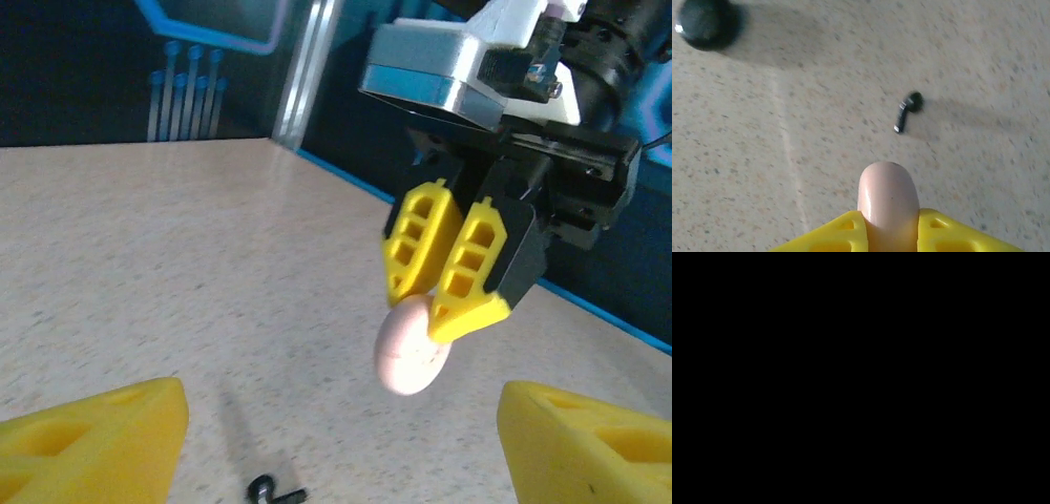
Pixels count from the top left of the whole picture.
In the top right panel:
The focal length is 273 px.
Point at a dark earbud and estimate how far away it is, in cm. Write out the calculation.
Position in the image: (907, 109)
Edges: (894, 128), (919, 94)
Size in the image = √((919 - 894)² + (128 - 94)²) = 42 px
Actual size ≈ 3.1 cm
Distance = focal length · actual size / size in the image = 273 · 3.1 / 42 = 20.2 cm
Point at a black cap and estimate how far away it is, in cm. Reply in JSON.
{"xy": [707, 19], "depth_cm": 21.3}
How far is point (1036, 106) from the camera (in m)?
0.185
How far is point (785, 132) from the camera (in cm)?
21.4
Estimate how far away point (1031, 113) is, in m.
0.185
